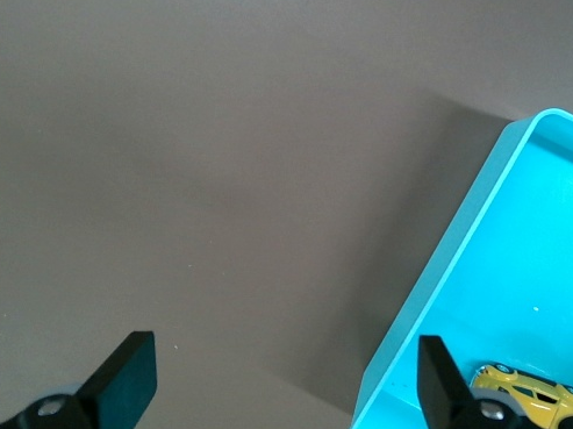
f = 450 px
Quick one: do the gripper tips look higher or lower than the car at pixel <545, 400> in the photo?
Higher

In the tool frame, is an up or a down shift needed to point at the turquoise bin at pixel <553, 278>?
Down

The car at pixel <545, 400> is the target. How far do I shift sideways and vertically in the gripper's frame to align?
Right: 21.7 cm / down: 16.5 cm

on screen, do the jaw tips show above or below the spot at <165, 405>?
Above

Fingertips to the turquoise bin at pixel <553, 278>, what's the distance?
34.1 cm

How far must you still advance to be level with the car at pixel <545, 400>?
22.0 cm

